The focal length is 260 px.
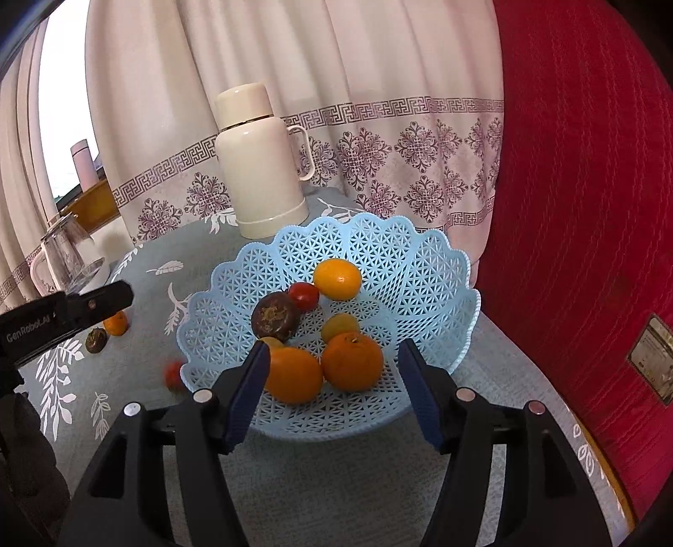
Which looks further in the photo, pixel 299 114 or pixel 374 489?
pixel 299 114

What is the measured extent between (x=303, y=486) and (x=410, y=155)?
74.6 cm

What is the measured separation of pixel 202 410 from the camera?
0.207 ft

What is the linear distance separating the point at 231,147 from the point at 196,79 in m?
0.323

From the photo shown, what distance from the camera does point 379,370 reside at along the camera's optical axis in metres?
0.148

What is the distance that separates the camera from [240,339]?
0.668 ft

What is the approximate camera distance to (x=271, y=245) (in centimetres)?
25.8

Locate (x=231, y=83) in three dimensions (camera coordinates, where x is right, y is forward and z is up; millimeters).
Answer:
(-244, 455, 461)

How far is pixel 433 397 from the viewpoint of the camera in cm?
7.3

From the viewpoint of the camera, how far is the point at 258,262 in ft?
0.821

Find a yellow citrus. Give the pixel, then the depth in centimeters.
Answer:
(337, 279), 22.1 centimeters

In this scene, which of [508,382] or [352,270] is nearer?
[508,382]

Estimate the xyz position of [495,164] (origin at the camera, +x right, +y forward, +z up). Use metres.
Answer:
(0.610, 0.775, 0.426)

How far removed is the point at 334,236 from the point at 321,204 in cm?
21.3

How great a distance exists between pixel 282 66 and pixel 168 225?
497 millimetres

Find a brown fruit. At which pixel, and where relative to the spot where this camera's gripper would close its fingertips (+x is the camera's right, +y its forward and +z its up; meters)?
(274, 317), offset (-0.048, 0.069, 0.005)

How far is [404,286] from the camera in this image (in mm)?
217

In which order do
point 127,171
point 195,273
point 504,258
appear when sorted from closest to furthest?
point 195,273, point 127,171, point 504,258

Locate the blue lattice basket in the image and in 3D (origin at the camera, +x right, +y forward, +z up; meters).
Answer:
(425,261), at (0.075, 0.205, 0.013)

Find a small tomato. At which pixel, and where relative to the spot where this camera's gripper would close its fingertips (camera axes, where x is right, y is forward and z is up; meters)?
[304,296], offset (-0.026, 0.090, 0.021)

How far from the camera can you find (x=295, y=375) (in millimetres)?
141
